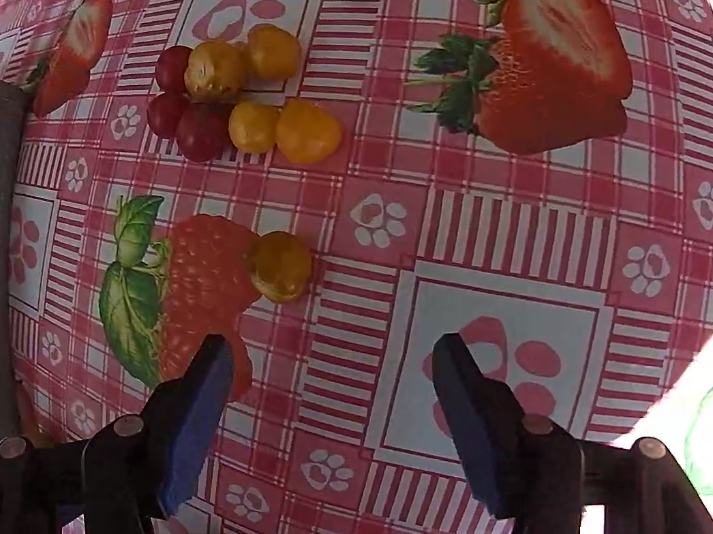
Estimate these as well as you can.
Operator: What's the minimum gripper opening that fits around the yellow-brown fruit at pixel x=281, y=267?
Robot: 20 millimetres
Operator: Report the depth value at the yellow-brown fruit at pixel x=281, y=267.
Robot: 133 millimetres
